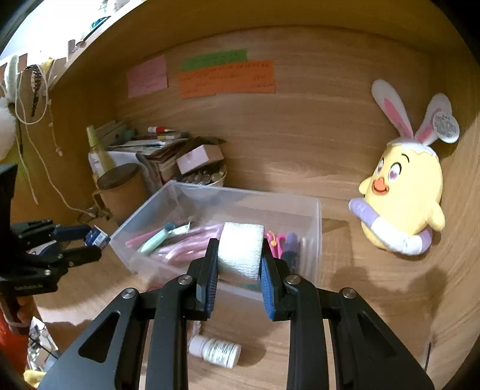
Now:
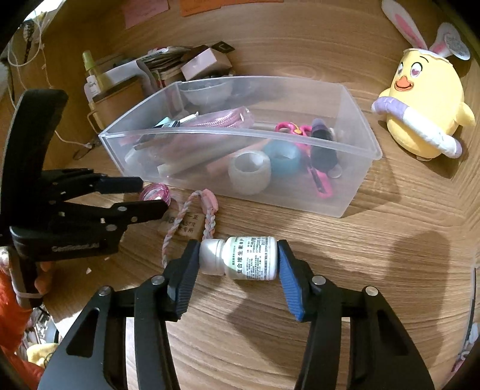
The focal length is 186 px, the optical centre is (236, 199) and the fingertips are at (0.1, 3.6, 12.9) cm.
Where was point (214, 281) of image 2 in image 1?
[198, 360]
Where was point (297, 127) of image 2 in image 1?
[274, 238]
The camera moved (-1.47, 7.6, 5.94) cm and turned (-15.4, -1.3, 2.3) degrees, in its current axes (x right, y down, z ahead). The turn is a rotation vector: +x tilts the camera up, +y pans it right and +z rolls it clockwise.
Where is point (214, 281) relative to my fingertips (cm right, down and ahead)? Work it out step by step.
In image 1: (198, 360)
Lens distortion: too large to triangulate
Estimated depth ~ 12.6 cm
Right of the camera ~ -1.5 cm
Down from the camera ~ 6.0 cm
Offset = (right, down, depth) - fingertips = (-1.5, 6.0, 12.6) - (0.1, 3.6, 12.9) = (-1.6, 2.4, -0.3) cm
Is that point where the fingertips would close? no
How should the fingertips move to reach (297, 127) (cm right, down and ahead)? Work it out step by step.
In image 1: (274, 238)
Lens distortion: too large to triangulate
Estimated depth ~ 22.6 cm
Right of the camera ~ 8.2 cm
Down from the camera ~ -9.6 cm
Offset = (right, down, depth) - fingertips = (8.2, -9.6, 22.6) - (0.1, 3.6, 12.9) = (8.1, -13.2, 9.7) cm
Is that point where the fingertips would close? no
